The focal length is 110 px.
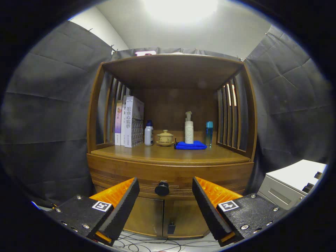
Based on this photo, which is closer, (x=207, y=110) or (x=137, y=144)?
(x=137, y=144)

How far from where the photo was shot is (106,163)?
29.7 centimetres

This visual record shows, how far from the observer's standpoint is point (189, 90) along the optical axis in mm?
686

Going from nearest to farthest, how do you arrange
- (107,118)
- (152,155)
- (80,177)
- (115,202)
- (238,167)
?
(115,202) → (238,167) → (152,155) → (107,118) → (80,177)

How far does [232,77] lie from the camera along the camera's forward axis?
41.7 centimetres

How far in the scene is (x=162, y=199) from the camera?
0.899 ft

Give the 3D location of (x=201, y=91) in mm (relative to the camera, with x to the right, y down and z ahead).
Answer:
(213, -251, 682)

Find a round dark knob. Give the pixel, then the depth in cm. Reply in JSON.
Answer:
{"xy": [162, 189], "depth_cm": 24.2}

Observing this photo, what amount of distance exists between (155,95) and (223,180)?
2.083 ft

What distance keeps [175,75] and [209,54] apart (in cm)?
102.2

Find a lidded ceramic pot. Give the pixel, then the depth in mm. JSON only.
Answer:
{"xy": [165, 138], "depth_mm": 527}

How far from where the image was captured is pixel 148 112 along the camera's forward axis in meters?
0.701

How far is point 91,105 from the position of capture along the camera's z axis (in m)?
0.330

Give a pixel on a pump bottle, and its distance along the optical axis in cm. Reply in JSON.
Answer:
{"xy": [189, 128], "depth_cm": 57.2}

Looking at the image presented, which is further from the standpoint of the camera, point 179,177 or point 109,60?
point 109,60

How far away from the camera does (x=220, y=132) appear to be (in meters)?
0.606

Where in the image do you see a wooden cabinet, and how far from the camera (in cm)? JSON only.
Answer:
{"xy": [171, 167], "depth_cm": 27.5}

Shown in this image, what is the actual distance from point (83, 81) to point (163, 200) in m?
1.176

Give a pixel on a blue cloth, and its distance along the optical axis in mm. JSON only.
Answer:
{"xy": [191, 145], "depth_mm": 475}

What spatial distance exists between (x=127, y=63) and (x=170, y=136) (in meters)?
0.409

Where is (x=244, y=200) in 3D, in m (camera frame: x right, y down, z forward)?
(0.061, 0.066, 0.055)

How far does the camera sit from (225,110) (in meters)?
0.550

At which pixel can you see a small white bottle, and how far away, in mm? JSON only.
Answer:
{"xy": [148, 133], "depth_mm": 543}
